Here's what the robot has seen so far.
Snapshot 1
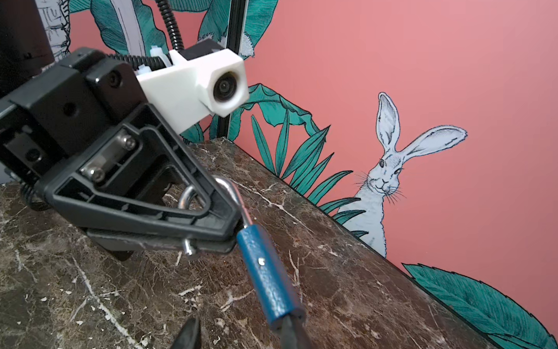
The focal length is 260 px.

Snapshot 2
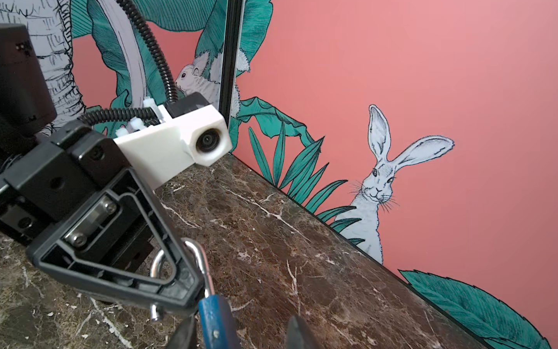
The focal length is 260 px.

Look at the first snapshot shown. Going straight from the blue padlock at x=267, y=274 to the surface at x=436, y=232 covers 22.5 inches.
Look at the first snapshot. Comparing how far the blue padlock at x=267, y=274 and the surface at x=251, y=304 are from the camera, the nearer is the blue padlock at x=267, y=274.
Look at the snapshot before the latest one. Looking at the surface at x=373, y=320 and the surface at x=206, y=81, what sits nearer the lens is the surface at x=206, y=81.
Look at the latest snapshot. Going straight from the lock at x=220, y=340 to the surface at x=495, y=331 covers 25.3 inches.
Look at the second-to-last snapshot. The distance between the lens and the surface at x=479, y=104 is 19.5 inches.
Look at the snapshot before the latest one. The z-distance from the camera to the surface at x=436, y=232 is 22.4 inches.
